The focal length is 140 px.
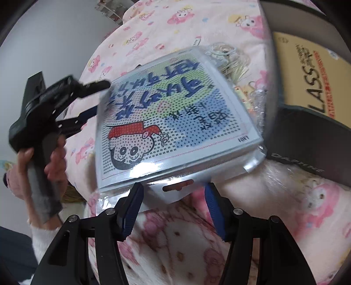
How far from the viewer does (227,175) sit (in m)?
0.117

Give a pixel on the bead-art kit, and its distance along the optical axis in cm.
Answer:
(175, 122), 12.4 cm

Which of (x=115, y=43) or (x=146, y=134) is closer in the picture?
(x=146, y=134)

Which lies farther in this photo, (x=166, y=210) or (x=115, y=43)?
(x=115, y=43)

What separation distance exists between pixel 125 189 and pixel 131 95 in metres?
0.113

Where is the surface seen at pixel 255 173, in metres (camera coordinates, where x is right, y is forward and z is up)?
(0.086, 0.124, -0.025)

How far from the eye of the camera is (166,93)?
139mm

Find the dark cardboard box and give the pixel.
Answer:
(307, 140)

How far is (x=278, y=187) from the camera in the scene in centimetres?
10.7

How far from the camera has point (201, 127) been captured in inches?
4.53

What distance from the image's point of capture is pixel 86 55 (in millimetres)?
1219

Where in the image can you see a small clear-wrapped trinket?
(228, 57)

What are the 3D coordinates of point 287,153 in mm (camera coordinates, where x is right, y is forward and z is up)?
(98, 87, -3)

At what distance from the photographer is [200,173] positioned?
11.4cm

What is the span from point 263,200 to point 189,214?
8.3cm

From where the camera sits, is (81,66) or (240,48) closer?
(240,48)

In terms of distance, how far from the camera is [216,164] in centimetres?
11.0

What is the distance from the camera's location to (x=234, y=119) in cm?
10.9

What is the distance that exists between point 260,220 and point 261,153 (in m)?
0.063

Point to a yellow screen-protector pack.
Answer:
(311,72)

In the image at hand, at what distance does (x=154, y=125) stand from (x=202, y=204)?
10.1 centimetres
